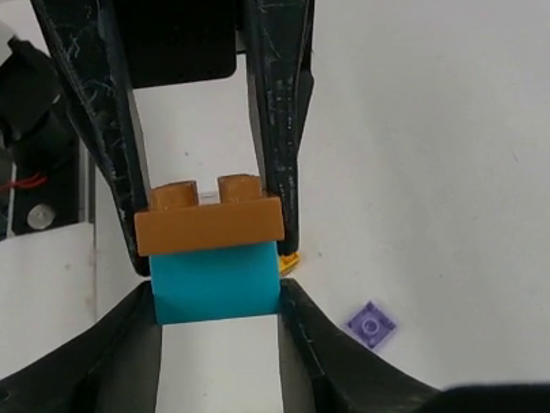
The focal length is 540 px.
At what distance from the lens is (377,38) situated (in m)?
0.641

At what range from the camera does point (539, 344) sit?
445mm

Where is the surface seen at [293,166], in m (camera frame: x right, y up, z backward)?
(0.005, 0.010, -0.145)

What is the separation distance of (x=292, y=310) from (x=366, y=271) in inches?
15.05

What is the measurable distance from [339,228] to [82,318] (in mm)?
257

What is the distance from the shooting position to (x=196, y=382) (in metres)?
0.452

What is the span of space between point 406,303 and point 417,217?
0.087 meters

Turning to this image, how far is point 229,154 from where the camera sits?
0.573m

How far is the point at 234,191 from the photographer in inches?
5.35

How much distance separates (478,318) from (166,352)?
10.61 inches

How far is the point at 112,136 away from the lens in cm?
13.6

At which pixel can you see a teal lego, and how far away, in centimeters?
(214, 281), 13.3 centimeters

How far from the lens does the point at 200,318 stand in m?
0.134

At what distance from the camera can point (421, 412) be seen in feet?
0.136

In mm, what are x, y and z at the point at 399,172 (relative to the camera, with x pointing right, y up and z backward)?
(123, 33, -543)

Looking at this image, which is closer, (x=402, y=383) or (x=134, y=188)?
(x=402, y=383)

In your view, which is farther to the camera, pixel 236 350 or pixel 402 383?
pixel 236 350

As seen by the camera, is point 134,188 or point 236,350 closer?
point 134,188
